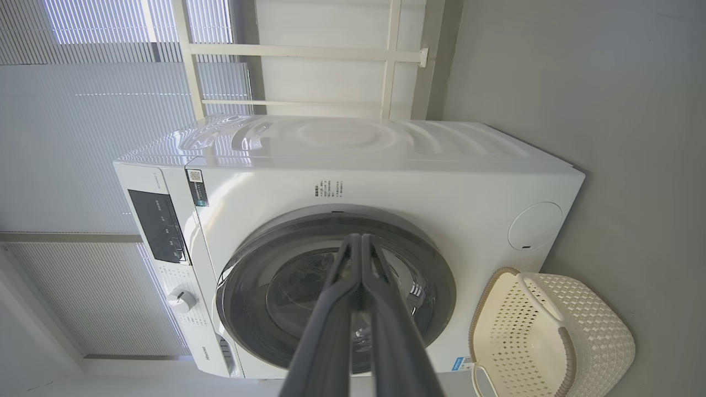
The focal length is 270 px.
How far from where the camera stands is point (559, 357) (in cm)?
51.8

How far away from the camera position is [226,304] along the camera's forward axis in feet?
1.588

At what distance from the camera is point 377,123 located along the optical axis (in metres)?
0.671

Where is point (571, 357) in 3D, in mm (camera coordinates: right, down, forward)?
(277, 203, 328)

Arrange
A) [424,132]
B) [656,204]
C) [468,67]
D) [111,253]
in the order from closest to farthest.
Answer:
[656,204] → [424,132] → [468,67] → [111,253]

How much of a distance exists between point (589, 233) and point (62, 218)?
201.6 centimetres

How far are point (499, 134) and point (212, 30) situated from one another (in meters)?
1.024

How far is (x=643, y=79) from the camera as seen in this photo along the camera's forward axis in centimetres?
35.4

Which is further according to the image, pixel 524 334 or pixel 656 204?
pixel 524 334

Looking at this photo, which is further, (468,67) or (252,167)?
(468,67)

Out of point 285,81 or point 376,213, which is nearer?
point 376,213

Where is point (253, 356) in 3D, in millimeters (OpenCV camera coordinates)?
(-224, 364, 609)

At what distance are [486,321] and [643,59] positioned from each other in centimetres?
52.1

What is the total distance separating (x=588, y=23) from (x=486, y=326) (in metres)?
0.601

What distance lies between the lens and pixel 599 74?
1.387 feet

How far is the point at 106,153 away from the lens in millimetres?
1146

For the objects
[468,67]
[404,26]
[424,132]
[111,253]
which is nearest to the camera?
[424,132]

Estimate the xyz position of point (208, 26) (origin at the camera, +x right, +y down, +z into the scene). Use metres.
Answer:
(-0.518, -0.619, 0.955)

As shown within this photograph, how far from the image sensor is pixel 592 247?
0.443m

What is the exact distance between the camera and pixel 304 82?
1.028 metres

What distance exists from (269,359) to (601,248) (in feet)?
2.145

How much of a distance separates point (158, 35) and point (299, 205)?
1.033 meters

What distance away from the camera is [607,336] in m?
0.352
